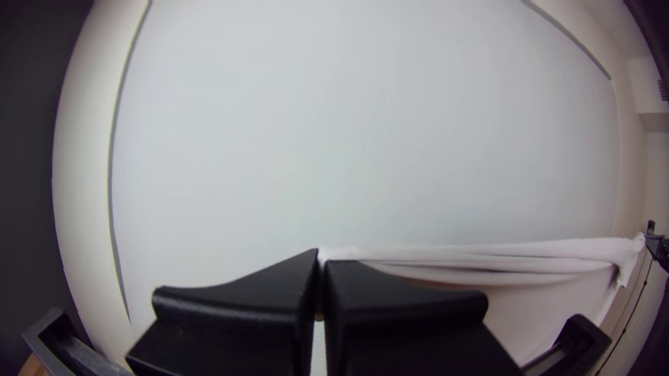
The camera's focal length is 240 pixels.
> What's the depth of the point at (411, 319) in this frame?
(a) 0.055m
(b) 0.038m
b
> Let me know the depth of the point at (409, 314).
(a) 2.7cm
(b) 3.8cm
b
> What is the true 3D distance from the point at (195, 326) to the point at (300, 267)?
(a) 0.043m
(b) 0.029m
a
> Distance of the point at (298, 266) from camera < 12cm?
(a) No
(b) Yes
b
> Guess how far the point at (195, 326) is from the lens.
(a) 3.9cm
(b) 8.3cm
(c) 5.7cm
a
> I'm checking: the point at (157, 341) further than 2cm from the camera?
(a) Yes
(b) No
a
